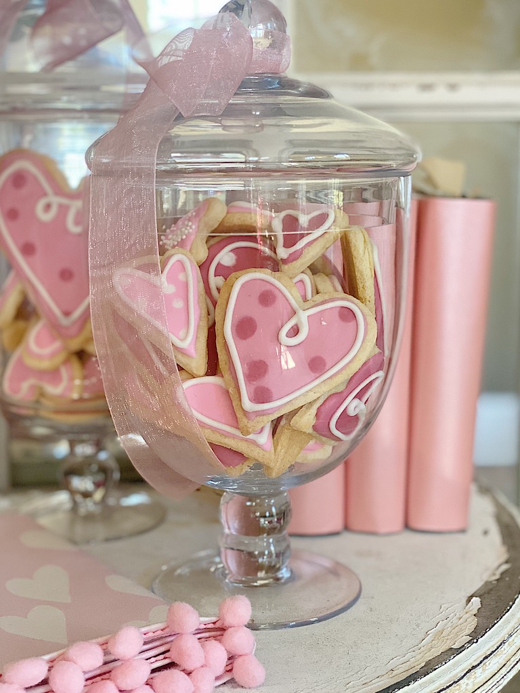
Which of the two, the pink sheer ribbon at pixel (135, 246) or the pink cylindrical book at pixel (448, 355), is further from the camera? pink cylindrical book
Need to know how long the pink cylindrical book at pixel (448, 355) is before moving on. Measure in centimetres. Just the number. 19.9
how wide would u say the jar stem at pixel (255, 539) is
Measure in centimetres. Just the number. 3.6
